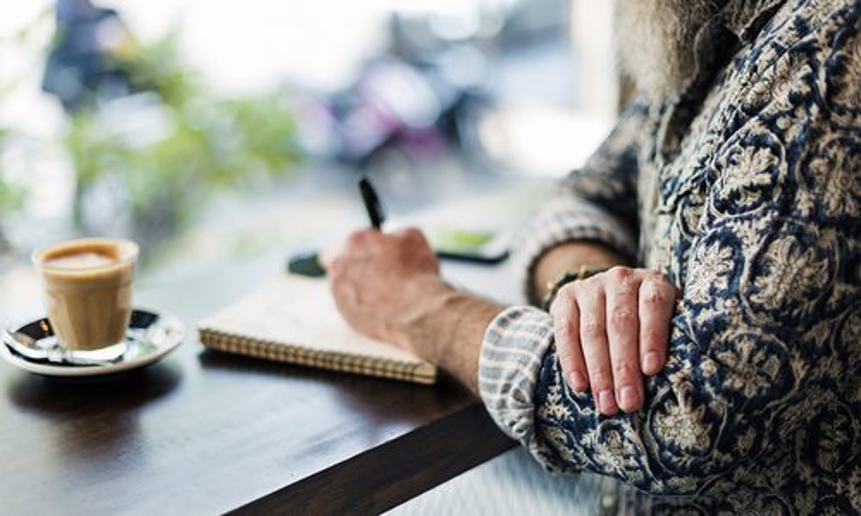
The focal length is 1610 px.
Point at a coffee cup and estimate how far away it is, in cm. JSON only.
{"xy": [88, 294], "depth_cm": 122.3}
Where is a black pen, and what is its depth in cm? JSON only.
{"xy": [371, 203], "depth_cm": 133.5}
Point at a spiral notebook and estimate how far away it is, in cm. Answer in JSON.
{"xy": [305, 332], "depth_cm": 126.8}
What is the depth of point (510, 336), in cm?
114.3
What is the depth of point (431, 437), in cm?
115.6
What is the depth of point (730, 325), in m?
1.009
